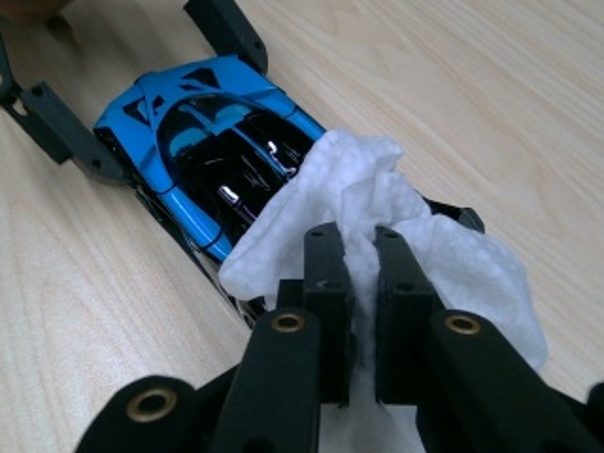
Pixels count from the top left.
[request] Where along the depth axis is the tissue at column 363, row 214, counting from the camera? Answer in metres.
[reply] The tissue at column 363, row 214 lies at roughly 0.08 m from the camera.
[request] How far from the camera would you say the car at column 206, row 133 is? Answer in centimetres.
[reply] The camera sees the car at column 206, row 133 at a depth of 14 cm.
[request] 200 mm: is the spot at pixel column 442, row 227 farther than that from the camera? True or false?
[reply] false
